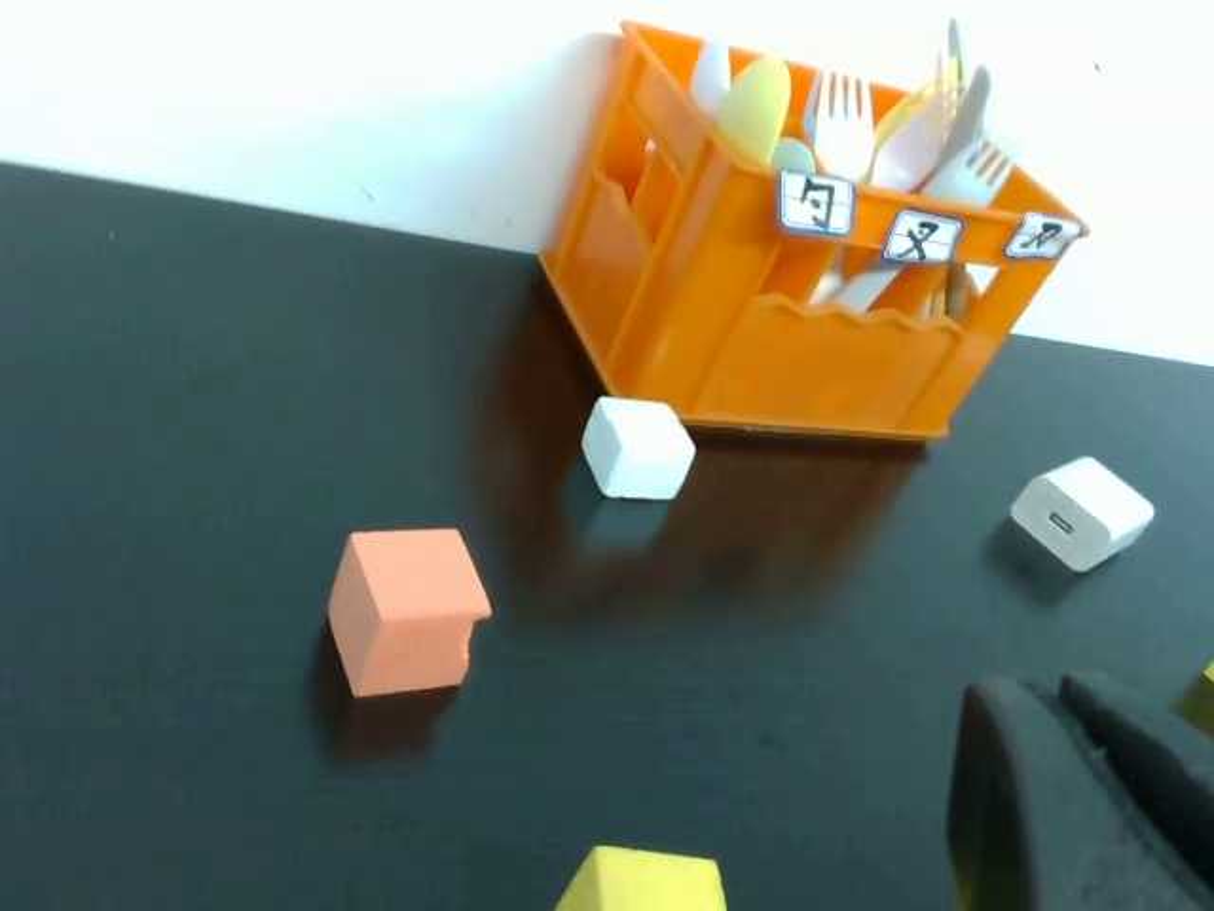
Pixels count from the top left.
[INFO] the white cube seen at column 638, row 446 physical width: 50 millimetres
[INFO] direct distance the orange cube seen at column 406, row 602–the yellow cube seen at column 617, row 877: 102 millimetres
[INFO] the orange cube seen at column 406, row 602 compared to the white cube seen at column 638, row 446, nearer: The orange cube
